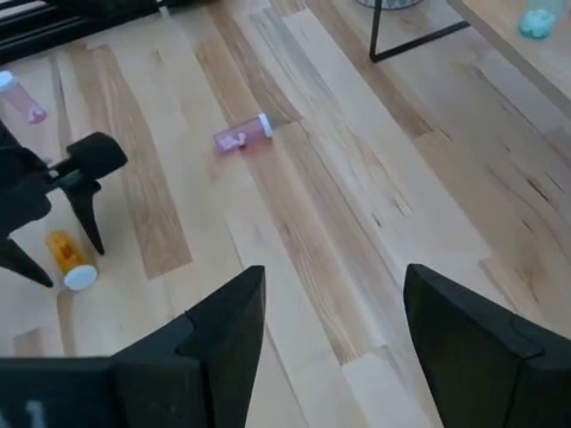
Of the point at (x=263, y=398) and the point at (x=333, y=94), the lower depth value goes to the point at (x=263, y=398).
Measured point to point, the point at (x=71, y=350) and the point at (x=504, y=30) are 45.0 cm apart.
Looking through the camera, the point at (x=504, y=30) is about 28.1 cm away.
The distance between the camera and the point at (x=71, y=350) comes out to 35.5 cm.
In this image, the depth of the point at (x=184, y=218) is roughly 40.7 cm.
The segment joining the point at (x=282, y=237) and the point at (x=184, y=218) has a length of 10.6 cm.
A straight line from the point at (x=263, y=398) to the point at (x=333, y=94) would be 34.1 cm long.
